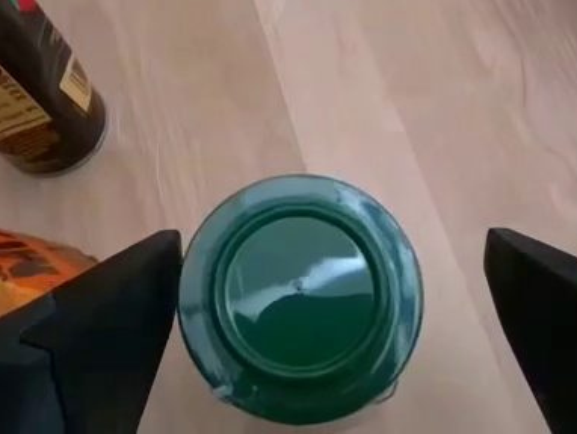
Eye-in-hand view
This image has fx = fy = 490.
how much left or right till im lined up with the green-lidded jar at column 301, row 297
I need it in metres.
Left by 0.008 m.

